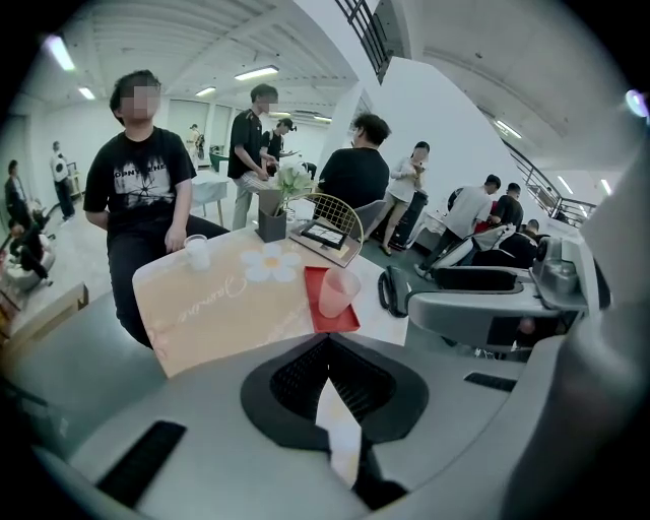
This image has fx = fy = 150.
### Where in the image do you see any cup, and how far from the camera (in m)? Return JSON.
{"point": [337, 294], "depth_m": 0.28}

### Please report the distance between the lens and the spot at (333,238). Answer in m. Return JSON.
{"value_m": 0.55}

